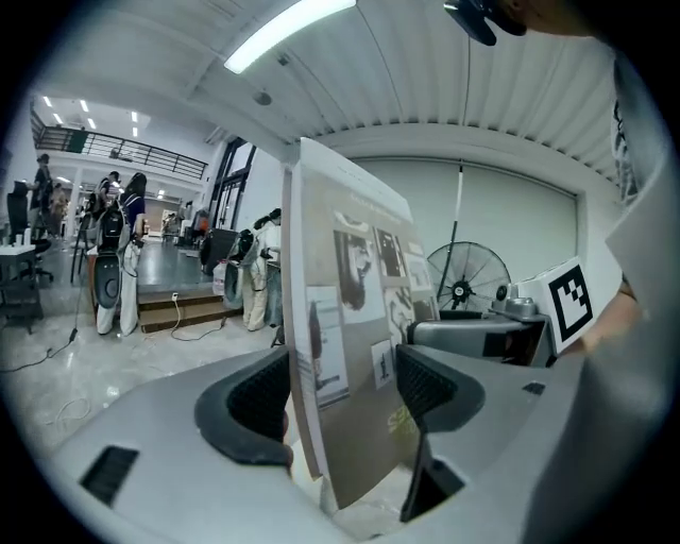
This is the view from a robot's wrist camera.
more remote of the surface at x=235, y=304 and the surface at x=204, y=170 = the surface at x=204, y=170
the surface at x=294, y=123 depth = 1.85 m
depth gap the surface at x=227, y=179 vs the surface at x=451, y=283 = 3.19 m
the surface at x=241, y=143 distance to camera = 4.21 m
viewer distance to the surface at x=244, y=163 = 3.91 m
